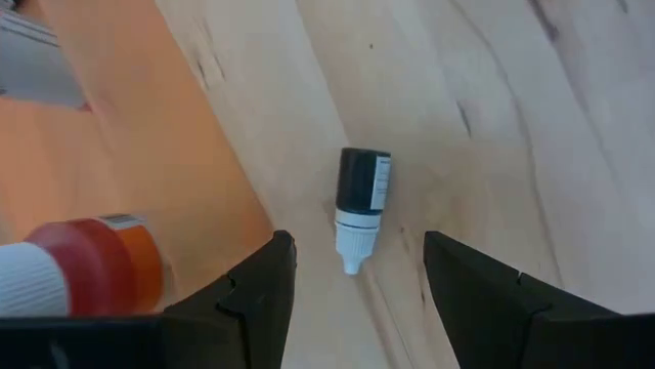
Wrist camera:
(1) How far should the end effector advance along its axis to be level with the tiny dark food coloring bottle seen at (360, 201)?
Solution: 1.8 cm more.
